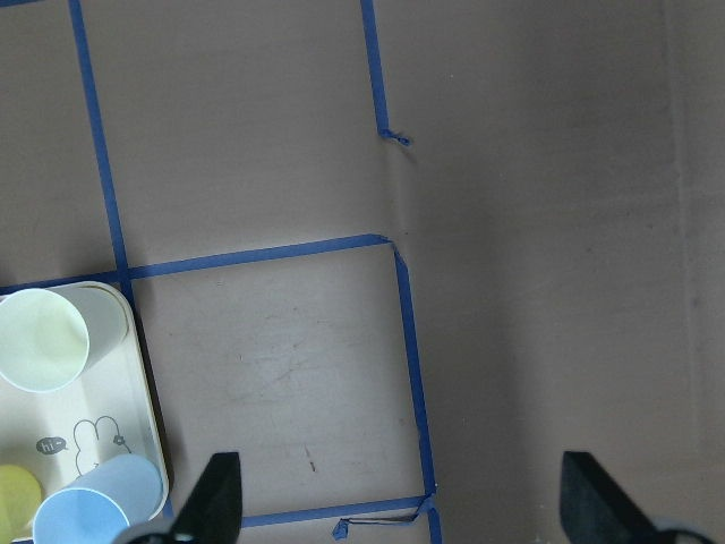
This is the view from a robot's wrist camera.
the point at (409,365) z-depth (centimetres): 46.0
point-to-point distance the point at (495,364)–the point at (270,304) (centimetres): 20.3
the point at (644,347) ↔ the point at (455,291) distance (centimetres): 17.0
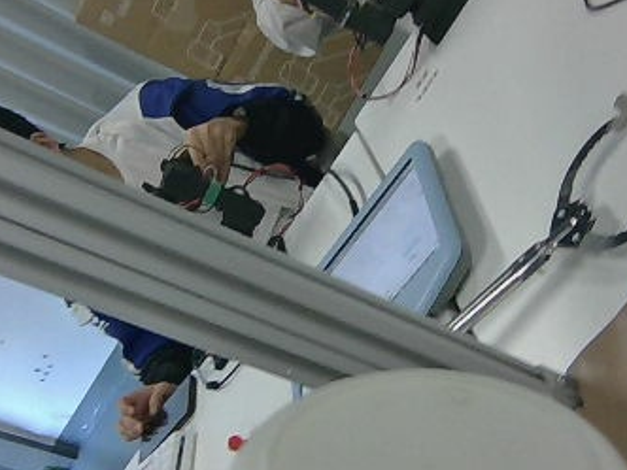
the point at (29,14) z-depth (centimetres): 315.3
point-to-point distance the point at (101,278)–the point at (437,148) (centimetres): 62.0
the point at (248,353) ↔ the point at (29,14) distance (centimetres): 295.6
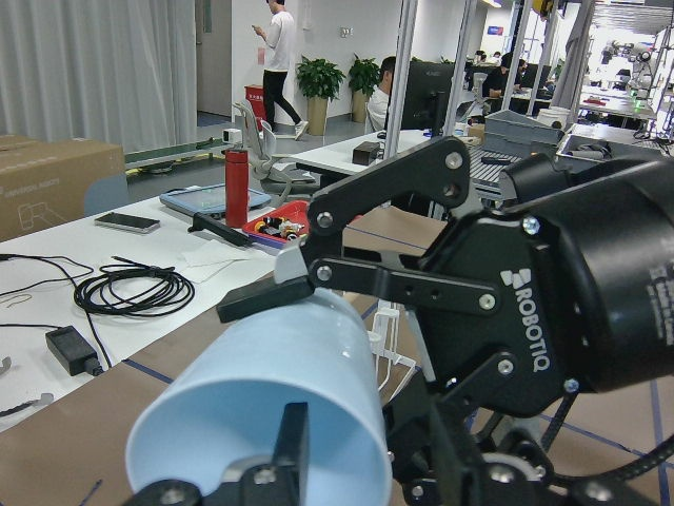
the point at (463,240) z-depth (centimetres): 17.1
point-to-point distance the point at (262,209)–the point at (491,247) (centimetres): 140.5
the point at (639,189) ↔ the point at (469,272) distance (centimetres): 6.2
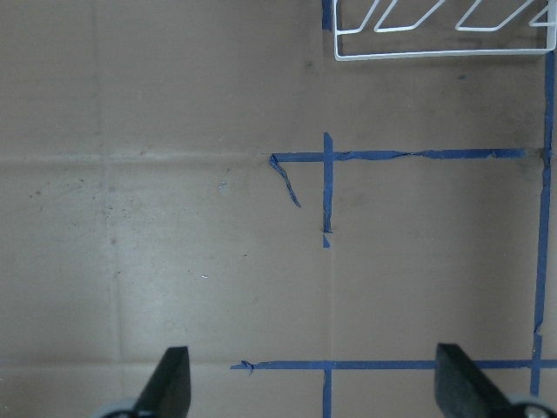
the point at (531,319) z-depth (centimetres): 45.8
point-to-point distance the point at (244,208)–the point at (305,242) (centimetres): 7.9
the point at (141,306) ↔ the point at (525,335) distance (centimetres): 44.2
